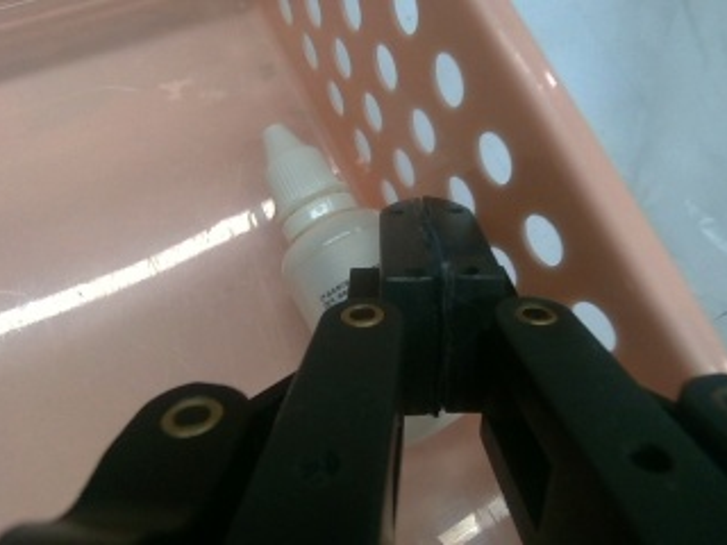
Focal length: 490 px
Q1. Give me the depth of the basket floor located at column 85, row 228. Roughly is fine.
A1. I'd estimate 5 inches.

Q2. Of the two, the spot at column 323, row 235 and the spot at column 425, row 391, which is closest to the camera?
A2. The spot at column 425, row 391 is closer.

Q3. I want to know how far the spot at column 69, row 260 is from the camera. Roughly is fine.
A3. Looks like 5 inches.

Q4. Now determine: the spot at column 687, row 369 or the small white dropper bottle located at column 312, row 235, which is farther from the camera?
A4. My answer is the small white dropper bottle located at column 312, row 235.

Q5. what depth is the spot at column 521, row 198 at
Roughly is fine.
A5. That's 3 inches.

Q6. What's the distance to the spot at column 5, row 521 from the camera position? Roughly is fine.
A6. Roughly 5 inches from the viewpoint.

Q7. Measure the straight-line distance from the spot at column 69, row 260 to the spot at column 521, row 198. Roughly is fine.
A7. I'd say 5 inches.

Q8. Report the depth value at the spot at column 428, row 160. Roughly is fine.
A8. About 4 inches from the camera.

